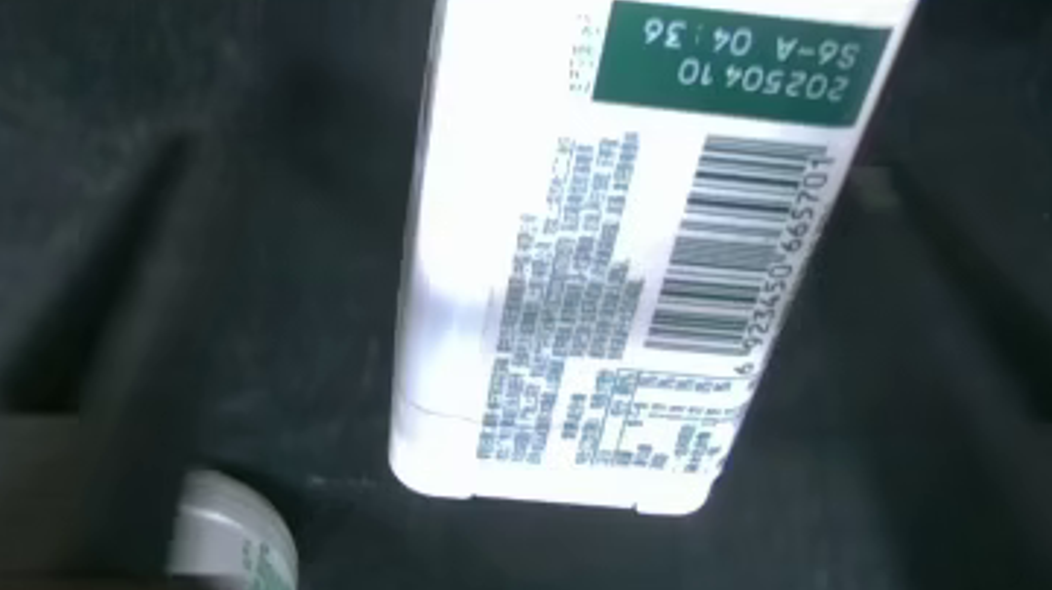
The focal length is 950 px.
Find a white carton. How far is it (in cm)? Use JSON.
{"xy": [664, 127], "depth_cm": 8.5}
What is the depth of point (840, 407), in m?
0.161
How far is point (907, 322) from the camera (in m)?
0.091
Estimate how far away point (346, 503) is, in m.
0.182
